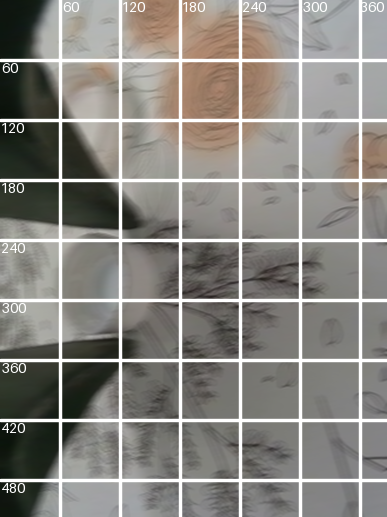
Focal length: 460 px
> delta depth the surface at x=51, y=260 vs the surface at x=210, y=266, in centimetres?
4.0 cm
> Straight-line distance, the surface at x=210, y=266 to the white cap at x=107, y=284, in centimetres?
3.4 cm
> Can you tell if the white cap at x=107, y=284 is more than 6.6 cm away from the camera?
Yep
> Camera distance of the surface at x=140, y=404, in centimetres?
14.2 cm
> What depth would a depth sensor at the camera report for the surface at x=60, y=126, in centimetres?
8.5 cm
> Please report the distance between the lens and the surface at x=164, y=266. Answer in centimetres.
14.3 cm
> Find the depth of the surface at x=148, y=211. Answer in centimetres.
14.9 cm
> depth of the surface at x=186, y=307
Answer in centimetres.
13.6 cm
